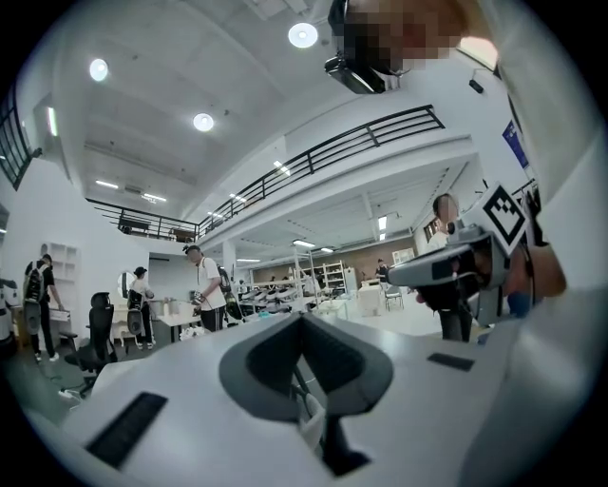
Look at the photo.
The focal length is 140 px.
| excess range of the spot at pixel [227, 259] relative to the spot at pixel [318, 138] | 2 ft. |
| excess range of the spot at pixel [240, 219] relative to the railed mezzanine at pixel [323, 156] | 2 ft. |
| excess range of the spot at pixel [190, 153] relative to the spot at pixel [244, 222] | 2 ft. |
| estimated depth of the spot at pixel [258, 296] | 10 ft. |
